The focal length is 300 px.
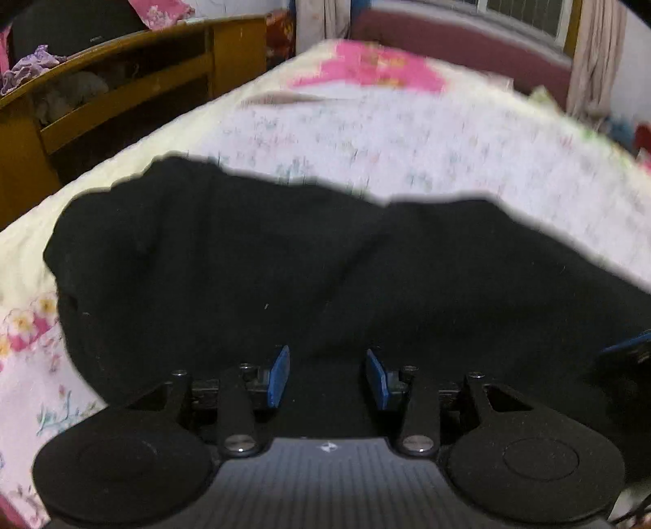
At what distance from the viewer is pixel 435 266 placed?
16.2 cm

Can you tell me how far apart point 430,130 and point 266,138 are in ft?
0.721

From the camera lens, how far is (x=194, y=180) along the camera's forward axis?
188 mm

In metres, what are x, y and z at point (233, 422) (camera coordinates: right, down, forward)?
(-0.024, 0.035, 0.066)

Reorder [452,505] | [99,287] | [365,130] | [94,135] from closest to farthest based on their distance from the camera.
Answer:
[452,505], [99,287], [365,130], [94,135]

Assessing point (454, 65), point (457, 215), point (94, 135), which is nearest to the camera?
point (457, 215)

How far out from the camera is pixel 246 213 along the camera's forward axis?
0.594ft

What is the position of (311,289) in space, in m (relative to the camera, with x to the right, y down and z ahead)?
(-0.009, 0.004, 0.149)

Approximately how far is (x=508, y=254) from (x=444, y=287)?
52mm

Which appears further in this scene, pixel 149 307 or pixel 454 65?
pixel 454 65

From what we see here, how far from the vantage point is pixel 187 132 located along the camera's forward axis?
0.949ft

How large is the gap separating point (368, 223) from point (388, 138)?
203mm

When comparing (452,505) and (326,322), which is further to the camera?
(326,322)

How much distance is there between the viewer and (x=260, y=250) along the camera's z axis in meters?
0.159

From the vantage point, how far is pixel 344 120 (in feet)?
1.154

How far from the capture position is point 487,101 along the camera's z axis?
0.497 m

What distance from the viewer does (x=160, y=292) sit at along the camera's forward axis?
0.135m

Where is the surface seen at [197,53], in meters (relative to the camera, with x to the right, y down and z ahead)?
(-0.397, -0.686, 0.652)

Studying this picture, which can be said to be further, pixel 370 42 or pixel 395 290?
pixel 370 42

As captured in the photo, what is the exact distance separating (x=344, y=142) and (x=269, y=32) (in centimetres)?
170.2

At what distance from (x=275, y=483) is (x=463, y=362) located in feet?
0.384

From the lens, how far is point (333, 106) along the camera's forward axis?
39.2 centimetres

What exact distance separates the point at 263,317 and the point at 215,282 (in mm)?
31
